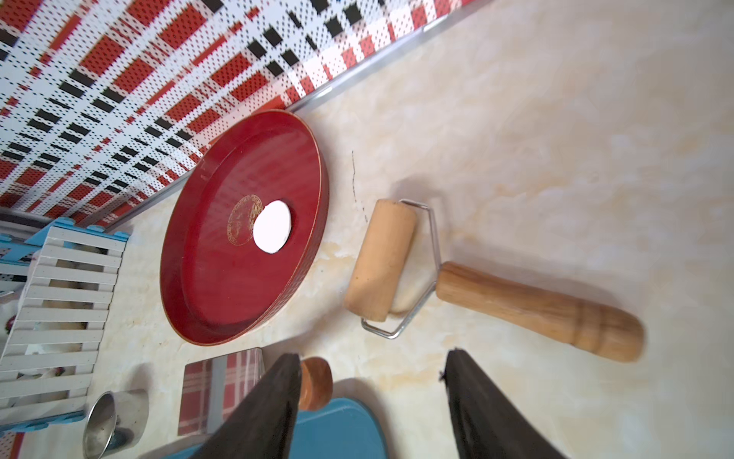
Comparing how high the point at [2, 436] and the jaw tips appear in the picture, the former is lower.
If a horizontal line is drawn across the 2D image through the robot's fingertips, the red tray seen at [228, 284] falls above it.
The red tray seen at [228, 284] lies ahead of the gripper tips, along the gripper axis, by 20.8 centimetres.
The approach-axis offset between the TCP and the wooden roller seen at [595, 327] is 4.6 centimetres.
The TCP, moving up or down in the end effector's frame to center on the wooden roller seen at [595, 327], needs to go 2.7 centimetres down.
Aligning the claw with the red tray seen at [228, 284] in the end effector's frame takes 19.0 centimetres left and 12.9 centimetres down.
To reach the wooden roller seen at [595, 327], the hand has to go right.
